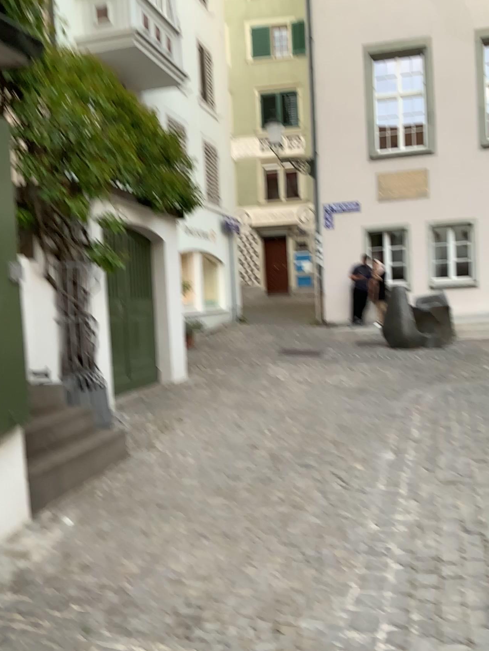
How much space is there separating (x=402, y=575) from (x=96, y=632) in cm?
144

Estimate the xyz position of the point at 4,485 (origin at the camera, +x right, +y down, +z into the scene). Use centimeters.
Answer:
(-133, 89, 342)

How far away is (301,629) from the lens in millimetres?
2535

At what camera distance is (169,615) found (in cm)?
263

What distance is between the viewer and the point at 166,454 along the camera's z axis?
4836 mm

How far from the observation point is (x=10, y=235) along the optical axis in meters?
3.32

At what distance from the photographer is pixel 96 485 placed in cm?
411

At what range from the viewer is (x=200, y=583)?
2889mm

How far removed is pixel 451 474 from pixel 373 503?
767 mm

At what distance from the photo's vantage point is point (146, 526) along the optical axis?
3521 millimetres

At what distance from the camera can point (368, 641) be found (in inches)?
96.3

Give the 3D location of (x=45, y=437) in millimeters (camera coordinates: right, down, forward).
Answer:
(-1376, 772, 4264)

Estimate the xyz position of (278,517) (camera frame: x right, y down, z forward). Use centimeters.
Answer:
(20, 115, 367)

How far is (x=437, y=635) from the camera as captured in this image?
245 cm

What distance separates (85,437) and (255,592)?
2105mm

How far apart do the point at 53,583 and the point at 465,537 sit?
2138 mm
